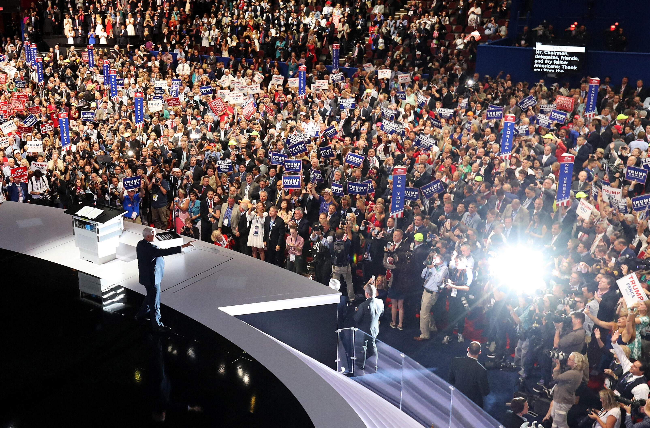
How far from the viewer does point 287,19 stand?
24.6 meters

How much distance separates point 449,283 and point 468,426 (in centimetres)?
322

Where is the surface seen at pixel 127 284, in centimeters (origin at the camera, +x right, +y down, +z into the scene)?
(-237, 85, 749)

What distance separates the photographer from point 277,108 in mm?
17062

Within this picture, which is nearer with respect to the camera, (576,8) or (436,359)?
(436,359)

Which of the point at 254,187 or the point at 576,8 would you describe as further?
the point at 576,8

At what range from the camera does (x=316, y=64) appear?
22.3 meters

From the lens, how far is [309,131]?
15.6 m

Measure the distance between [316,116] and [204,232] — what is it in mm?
5855

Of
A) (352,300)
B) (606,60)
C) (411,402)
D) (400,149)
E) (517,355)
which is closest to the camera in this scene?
(411,402)

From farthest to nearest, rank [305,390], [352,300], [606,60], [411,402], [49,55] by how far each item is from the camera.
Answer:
[49,55], [606,60], [352,300], [411,402], [305,390]

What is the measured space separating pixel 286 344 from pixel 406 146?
23.2ft

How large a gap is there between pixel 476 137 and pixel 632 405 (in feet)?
26.6

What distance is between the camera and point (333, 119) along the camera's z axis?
1636cm

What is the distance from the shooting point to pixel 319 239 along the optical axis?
32.3 feet

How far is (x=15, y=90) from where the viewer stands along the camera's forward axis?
22.3 meters

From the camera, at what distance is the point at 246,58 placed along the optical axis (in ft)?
77.8

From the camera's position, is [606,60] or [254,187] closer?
[254,187]

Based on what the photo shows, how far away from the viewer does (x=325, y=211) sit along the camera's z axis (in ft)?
36.1

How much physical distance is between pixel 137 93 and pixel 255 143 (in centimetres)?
506

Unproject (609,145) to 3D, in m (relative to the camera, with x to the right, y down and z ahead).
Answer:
(5.72, -1.38, 12.57)

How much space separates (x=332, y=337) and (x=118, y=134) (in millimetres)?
11051

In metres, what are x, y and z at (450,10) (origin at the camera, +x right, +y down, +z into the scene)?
(4.38, -7.10, 21.78)
